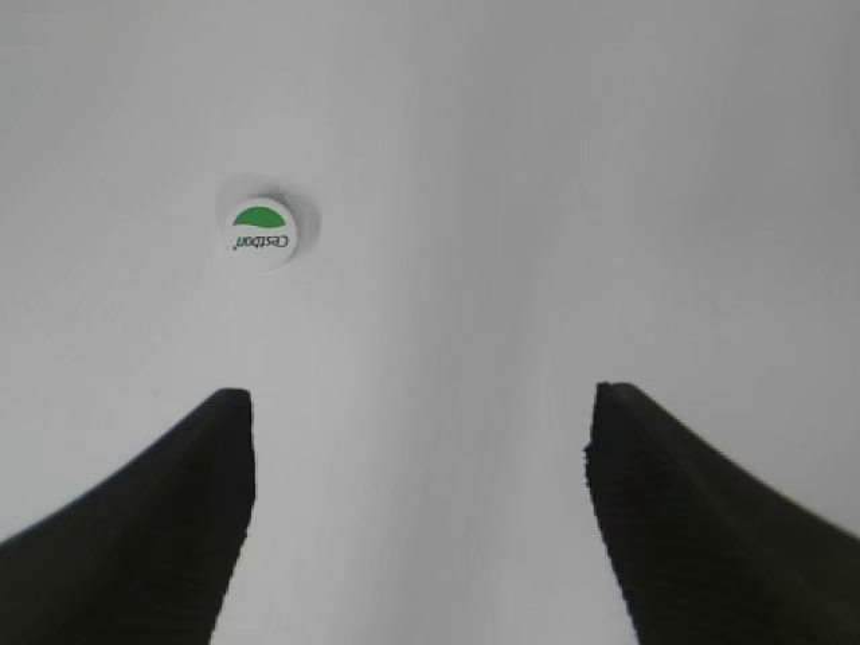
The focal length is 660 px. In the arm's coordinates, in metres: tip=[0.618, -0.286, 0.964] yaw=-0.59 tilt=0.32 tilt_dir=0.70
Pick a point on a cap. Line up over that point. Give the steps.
Cap: pixel (258, 233)
Spot straight below the gripper: (383, 307)
Gap right in the image ~ -0.053 m
Gap up in the image ~ 0.034 m
Image right, in the arm's axes = (cos(yaw), sin(yaw)) = (cos(-0.59), sin(-0.59)) = (0.831, -0.556)
Image up, in the arm's axes = (-sin(yaw), cos(yaw)) = (0.556, 0.831)
Move = gap right * image right + gap up * image up = -0.053 * (0.831, -0.556) + 0.034 * (0.556, 0.831) = (-0.025, 0.058) m
Target = tip + move = (0.618, -0.286) + (-0.025, 0.058) = (0.593, -0.228) m
Distance to move = sqrt((-0.025)**2 + 0.058**2) = 0.063 m
Already lined up (within 0.02 m)? 0.063 >= 0.02, so no
